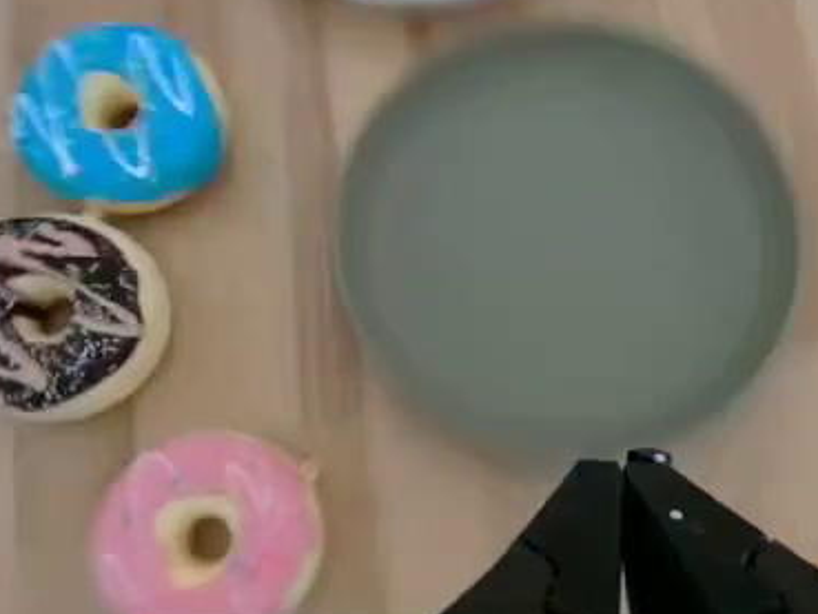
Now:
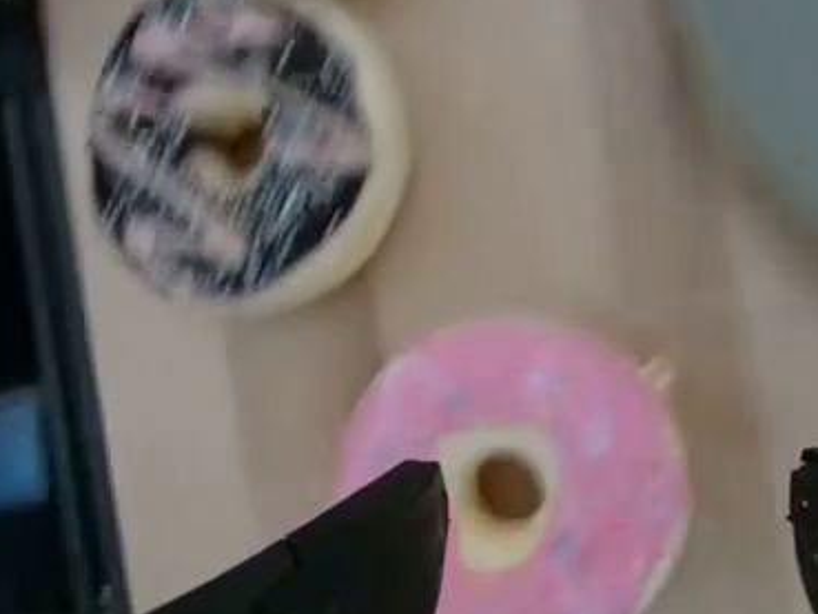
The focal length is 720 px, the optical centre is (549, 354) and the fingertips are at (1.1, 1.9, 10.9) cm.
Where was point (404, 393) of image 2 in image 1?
[146, 475]
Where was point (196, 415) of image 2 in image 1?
out of view
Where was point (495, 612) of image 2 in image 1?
[187, 611]
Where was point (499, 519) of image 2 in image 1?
[201, 557]
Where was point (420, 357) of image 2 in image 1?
[159, 453]
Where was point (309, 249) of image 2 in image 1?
[93, 382]
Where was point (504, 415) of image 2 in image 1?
[210, 490]
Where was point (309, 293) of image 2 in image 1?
[89, 409]
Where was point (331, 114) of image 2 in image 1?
[120, 302]
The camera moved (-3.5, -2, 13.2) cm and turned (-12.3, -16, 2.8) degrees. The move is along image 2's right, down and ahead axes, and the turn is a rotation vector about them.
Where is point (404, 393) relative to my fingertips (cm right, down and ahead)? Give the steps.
Match in image 1: (146, 475)
Lens distortion: small
Corrected for the turn = (146, 475) rotated by (12.3, 16, -2.8) degrees = (386, 327)
Parallax in y = 327 - 393 = -66 px
Pixels from centre = 327 - 354 = -27 px
Depth = (focal length * move down - pixels from centre * move ahead) / parallax = (720 * (-2) - (-27) * 13.2) / (-66) = (-1440 - (-356.4)) / (-66) = -1083.6 / (-66) = 16.4 cm
Right of the camera = (x - centre x) * depth / focal length = (404 - 549) * 16.4 / 720 = -3.3 cm
Down from the camera = (y - centre y) * depth / focal length = (393 - 354) * 16.4 / 720 = 0.9 cm
From the fingertips = (right, down, depth) - fingertips = (-3.3, 0.9, 16.4) - (1.1, 1.9, 10.9) = (-4.4, -1.0, 5.5) cm
Is that point where the fingertips would close? no
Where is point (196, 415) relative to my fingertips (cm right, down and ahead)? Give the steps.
Match in image 1: out of view, so can't triangulate
Estimated depth: about 20.0 cm
Right of the camera = (x - centre x) * depth / focal length = (196 - 549) * 20.0 / 720 = -9.8 cm
Down from the camera = (y - centre y) * depth / focal length = (415 - 354) * 20.0 / 720 = 1.7 cm
From the fingertips = (right, down, depth) - fingertips = (-9.8, 1.7, 20.0) - (1.1, 1.9, 10.9) = (-10.9, -0.2, 9.1) cm
Is that point where the fingertips would close? no
